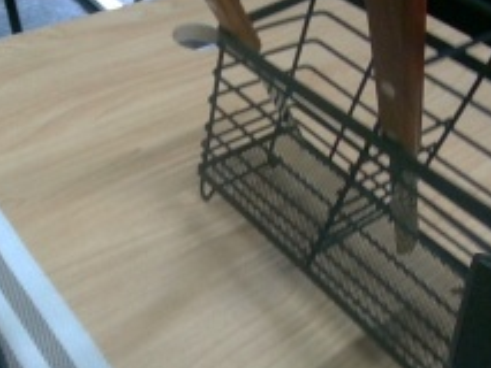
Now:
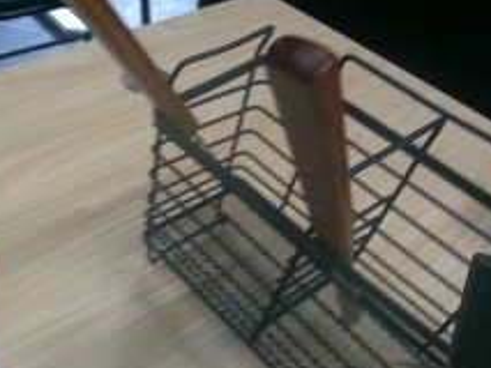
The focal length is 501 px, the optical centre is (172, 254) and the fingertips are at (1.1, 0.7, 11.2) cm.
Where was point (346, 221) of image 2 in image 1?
[417, 114]
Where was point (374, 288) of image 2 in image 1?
[453, 186]
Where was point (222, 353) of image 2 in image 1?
[274, 282]
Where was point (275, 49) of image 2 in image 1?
out of view
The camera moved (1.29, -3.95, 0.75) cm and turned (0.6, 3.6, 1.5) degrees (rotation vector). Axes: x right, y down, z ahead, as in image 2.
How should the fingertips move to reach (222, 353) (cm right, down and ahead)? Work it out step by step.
In image 1: (274, 282)
Lens distortion: small
Corrected for the turn = (274, 282) rotated by (-0.6, -3.6, -1.5) degrees = (242, 285)
Disparity in y = 285 - 353 = -68 px
Pixels from centre = 285 - 254 = 31 px
Depth = (focal length · move down - pixels from centre · move ahead) / disparity = (501 · (-3.95) - 31 · 0.75) / (-68) = (-1978.95 - 23.25) / (-68) = -2002.2 / (-68) = 29.4 cm
Right of the camera = (x - centre x) · depth / focal length = (222 - 172) · 29.4 / 501 = 2.9 cm
Down from the camera = (y - centre y) · depth / focal length = (353 - 254) · 29.4 / 501 = 5.8 cm
From the fingertips = (right, down, depth) - fingertips = (2.9, 5.8, 29.4) - (1.1, 0.7, 11.2) = (1.8, 5.1, 18.2) cm
Is that point where the fingertips would close? no
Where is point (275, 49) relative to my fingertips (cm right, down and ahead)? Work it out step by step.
In image 1: out of view, so can't triangulate
Depth by eye ≈ 11.2 cm
Right of the camera = (x - centre x) · depth / focal length = (275 - 172) · 11.2 / 501 = 2.3 cm
Down from the camera = (y - centre y) · depth / focal length = (49 - 254) · 11.2 / 501 = -4.6 cm
From the fingertips = (right, down, depth) - fingertips = (2.3, -4.6, 11.2) - (1.1, 0.7, 11.2) = (1.2, -5.3, 0.0) cm
Is that point where the fingertips would close? no
